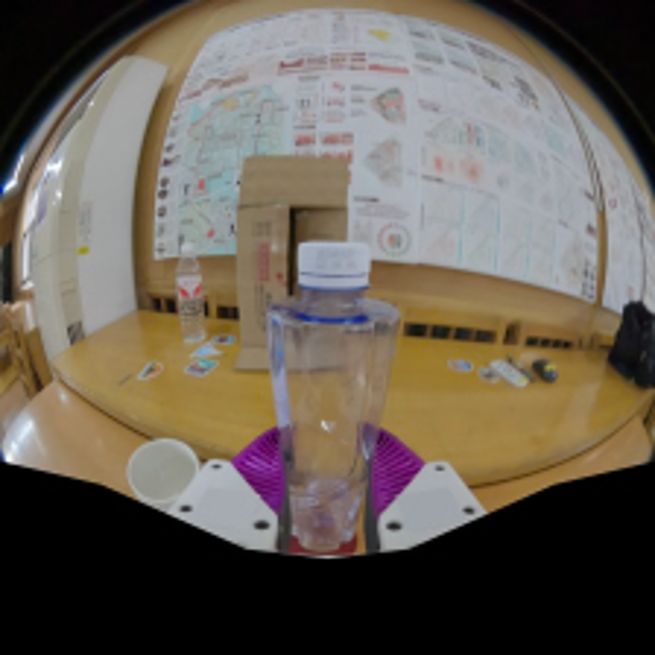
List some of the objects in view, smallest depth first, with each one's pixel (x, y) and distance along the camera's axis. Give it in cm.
white cup: [159, 472]; 19.1 cm
small sticker card: [150, 369]; 41.3 cm
brown cardboard box: [285, 203]; 44.1 cm
small sticker card: [200, 366]; 45.0 cm
small sticker card: [486, 375]; 46.4 cm
white remote control: [501, 366]; 49.0 cm
wooden chair: [440, 323]; 66.9 cm

